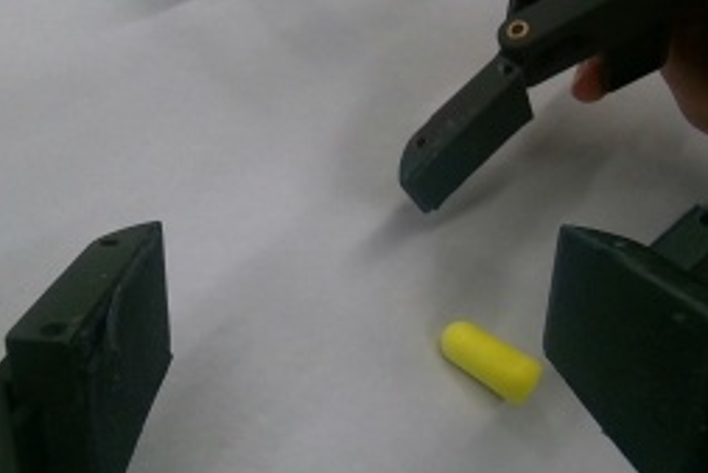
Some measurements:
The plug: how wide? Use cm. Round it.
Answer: 1
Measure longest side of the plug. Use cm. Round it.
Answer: 3
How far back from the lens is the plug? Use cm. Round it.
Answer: 15
